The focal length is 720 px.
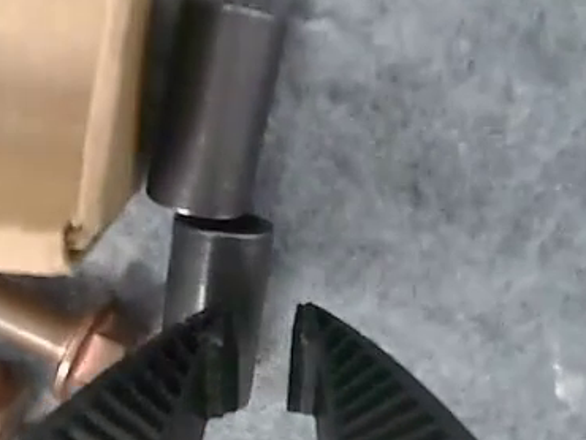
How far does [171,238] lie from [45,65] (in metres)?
0.04

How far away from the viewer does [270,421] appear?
14.4cm

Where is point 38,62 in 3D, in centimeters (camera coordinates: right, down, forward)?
(-4.6, -2.9, 12.9)

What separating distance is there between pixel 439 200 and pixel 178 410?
0.06m

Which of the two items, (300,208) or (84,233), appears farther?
(300,208)

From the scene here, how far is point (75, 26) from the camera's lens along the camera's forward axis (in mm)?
127

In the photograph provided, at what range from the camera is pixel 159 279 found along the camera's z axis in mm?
138

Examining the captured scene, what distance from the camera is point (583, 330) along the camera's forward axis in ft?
0.45

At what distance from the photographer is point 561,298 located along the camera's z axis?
13.7 cm

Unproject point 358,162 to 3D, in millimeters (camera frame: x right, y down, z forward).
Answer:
(12, -11, 132)

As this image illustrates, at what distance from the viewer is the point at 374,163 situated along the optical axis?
0.13 metres

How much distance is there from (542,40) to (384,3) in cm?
2.8

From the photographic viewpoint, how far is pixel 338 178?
0.13 metres

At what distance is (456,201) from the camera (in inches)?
5.24

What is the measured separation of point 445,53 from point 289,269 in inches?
1.92

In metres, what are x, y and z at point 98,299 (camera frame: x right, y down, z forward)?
(-0.038, 0.016, 0.139)

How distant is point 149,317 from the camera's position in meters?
0.14

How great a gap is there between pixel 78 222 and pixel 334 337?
0.04 metres

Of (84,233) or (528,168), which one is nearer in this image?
(84,233)

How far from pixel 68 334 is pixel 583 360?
0.315 ft
